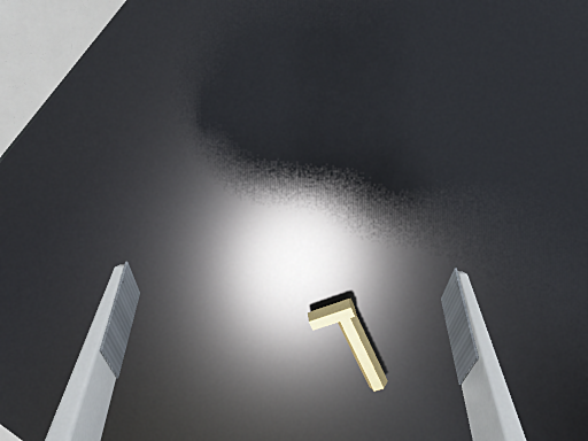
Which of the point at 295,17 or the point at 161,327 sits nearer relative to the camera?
the point at 295,17

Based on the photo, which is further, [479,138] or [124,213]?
[124,213]

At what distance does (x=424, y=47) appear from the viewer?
170 mm

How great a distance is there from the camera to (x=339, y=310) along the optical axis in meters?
0.204

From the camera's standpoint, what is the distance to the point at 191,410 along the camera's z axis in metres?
0.242

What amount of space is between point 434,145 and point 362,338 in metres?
0.085

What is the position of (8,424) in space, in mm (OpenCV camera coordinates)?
(-149, 106, 258)

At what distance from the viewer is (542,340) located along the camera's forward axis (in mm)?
208

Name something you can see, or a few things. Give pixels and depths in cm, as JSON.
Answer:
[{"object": "hex key", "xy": [353, 338], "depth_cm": 20.8}]

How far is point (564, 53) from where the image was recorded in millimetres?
166

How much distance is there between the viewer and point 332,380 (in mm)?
227

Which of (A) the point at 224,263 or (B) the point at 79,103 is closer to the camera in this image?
(B) the point at 79,103

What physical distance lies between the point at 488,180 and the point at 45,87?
91.2cm

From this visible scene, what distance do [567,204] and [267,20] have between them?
0.130 meters

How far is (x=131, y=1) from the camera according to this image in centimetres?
17.3

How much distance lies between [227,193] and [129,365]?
0.337 ft

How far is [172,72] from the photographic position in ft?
0.594

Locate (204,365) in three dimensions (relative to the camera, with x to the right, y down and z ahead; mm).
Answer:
(-42, 68, 231)
